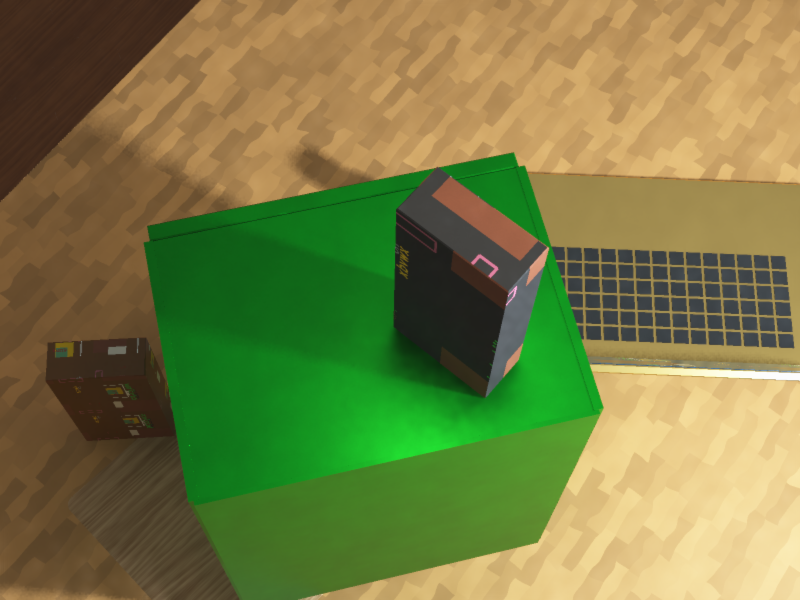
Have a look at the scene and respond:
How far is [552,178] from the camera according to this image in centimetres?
142.4

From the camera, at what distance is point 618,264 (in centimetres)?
137.9

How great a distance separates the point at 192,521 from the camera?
126.4 cm

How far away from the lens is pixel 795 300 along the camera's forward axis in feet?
4.475

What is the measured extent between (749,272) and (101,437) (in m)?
0.726

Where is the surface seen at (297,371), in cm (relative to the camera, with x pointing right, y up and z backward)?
(-7.5, -5.3, -91.1)

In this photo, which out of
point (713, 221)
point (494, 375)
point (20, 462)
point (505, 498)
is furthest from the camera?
point (713, 221)

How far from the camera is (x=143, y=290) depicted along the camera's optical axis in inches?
53.99

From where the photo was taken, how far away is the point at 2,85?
7.772 ft

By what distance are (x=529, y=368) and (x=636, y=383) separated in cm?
45.1

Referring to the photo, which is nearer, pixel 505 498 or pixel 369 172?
pixel 505 498

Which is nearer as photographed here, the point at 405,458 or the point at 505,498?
the point at 405,458

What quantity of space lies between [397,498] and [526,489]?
5.16 inches

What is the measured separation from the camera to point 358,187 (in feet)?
3.202

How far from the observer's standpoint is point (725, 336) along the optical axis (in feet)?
4.412

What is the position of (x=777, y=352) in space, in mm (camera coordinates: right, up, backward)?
(408, -57, -1338)

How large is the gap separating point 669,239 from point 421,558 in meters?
0.469
